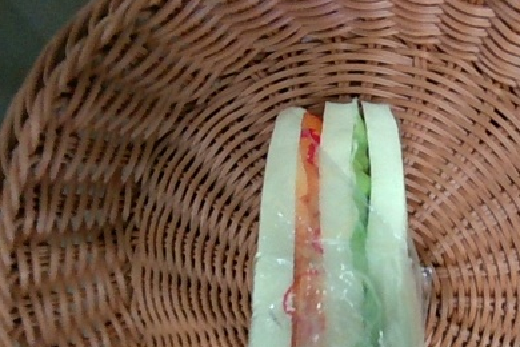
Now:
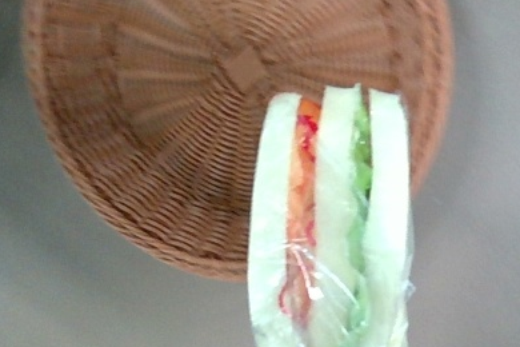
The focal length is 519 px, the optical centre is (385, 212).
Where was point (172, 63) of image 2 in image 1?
[234, 265]
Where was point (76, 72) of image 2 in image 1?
[70, 272]
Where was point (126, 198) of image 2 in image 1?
out of view
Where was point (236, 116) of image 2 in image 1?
out of view
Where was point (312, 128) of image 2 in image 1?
moved
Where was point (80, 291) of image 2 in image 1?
out of view
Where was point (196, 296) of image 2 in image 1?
out of view
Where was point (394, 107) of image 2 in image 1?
moved
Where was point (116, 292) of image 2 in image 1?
out of view
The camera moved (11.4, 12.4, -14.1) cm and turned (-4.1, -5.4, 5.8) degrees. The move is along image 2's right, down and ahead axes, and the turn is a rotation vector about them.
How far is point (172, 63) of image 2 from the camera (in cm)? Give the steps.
Same point in image 1: (234, 265)
Lens distortion: small
Corrected for the turn = (234, 265) rotated by (4.1, 5.4, -5.8) degrees = (290, 239)
Shift in y = 239 − 63 = 176 px
Pixels from centre = 239 − 212 = 27 px
Depth = (focal length × move down − pixels from centre × move ahead) ÷ shift = (519 × 12.4 − 27 × (-14.1)) ÷ 176 = (6435.6 − (-380.7)) ÷ 176 = 6816.3 ÷ 176 = 38.7 cm
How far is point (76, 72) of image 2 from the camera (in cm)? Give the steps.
Same point in image 1: (70, 272)
Lens distortion: small
Corrected for the turn = (70, 272) rotated by (4.1, 5.4, -5.8) degrees = (141, 260)
Shift in y = 260 − 72 = 188 px
Pixels from centre = 260 − 212 = 48 px
Depth = (focal length × move down − pixels from centre × move ahead) ÷ shift = (519 × 12.4 − 48 × (-14.1)) ÷ 188 = (6435.6 − (-676.8)) ÷ 188 = 7112.4 ÷ 188 = 37.8 cm
